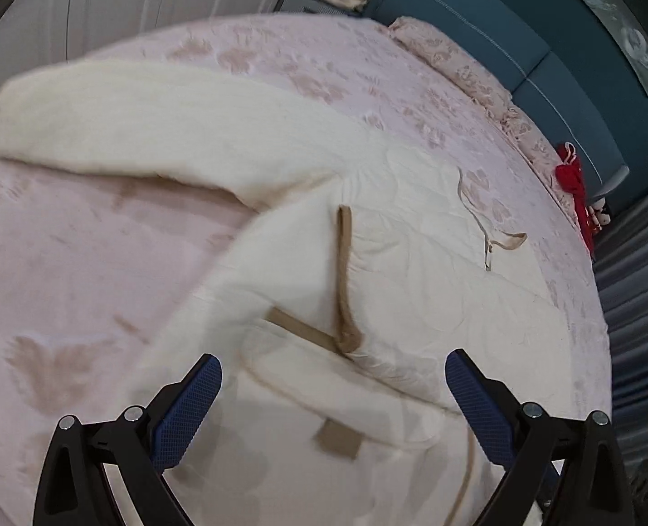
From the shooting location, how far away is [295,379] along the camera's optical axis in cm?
15.0

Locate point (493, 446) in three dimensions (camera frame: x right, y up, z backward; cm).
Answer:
(5.1, -5.5, -5.9)

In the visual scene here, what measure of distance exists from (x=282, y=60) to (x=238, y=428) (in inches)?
18.90

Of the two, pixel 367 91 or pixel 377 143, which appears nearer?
pixel 377 143

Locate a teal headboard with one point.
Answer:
(558, 69)

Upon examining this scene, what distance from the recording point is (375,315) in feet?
0.649

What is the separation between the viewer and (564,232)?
32.41 inches

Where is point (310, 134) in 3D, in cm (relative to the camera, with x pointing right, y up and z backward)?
(-1.3, 12.7, -25.4)

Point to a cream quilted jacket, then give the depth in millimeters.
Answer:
[422,259], 247 millimeters

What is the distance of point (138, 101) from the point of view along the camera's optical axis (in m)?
0.204

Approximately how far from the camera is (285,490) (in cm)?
11.2

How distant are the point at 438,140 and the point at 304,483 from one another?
55.7 centimetres

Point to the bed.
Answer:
[60, 272]

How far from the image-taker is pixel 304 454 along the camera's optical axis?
128mm

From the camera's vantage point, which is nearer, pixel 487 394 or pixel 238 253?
pixel 487 394

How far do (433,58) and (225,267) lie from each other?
126.5 centimetres

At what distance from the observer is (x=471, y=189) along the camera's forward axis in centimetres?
44.2

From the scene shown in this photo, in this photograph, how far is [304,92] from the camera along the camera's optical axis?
336 millimetres

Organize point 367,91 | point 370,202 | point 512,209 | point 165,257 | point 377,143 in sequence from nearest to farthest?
point 165,257 < point 370,202 < point 377,143 < point 367,91 < point 512,209

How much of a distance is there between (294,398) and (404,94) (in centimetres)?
63.2
